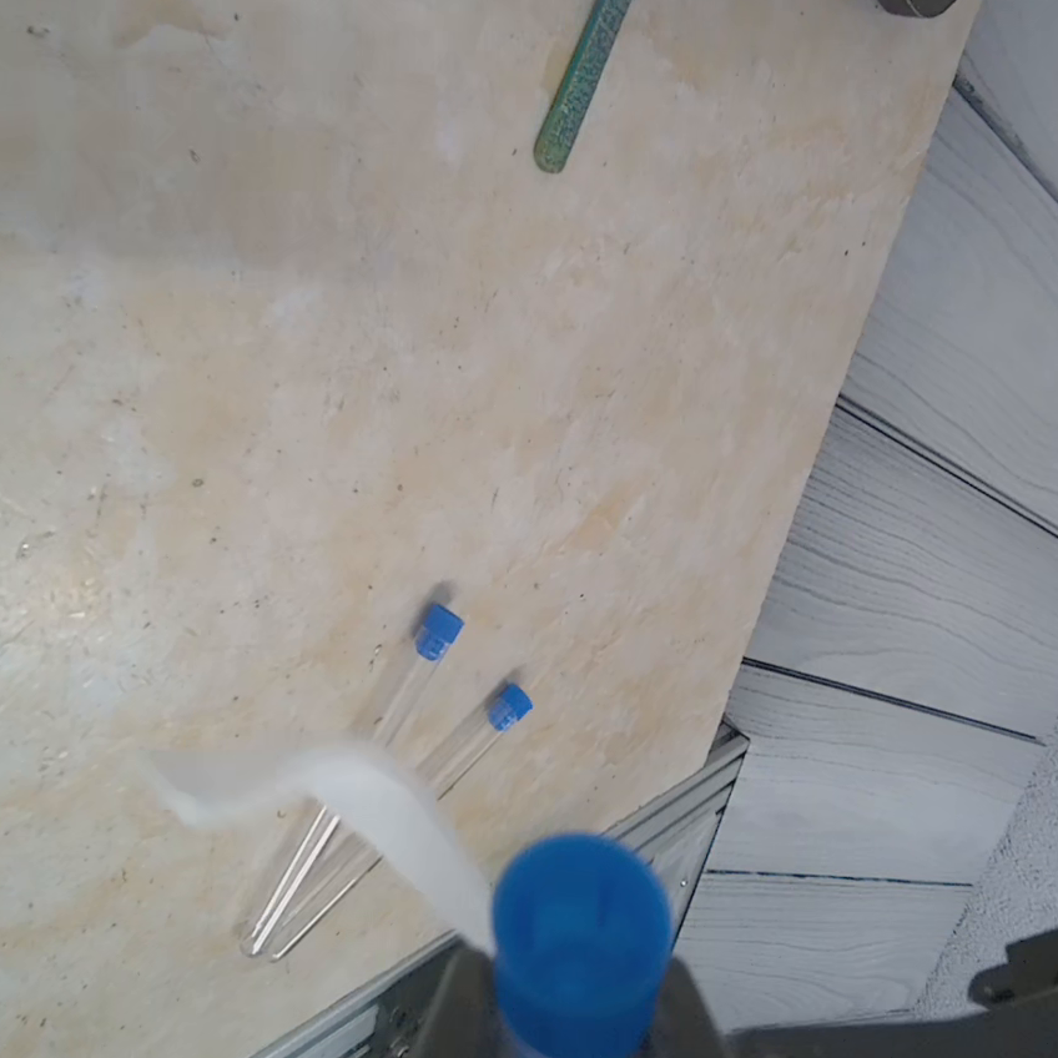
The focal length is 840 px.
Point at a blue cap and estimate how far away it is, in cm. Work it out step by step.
Pixel: (560, 962)
Opposite edges: (498, 950), (669, 950)
Span in pixels = 669 - 498 = 171 px
True span ≈ 1.5 cm
Distance from the camera = focal length × true span / span in pixels = 840 × 1.5 / 171 = 7.4 cm
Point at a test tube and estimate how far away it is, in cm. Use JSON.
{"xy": [403, 686], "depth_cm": 37.0}
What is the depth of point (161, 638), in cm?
26.9
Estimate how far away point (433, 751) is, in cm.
40.9
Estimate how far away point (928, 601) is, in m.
0.658
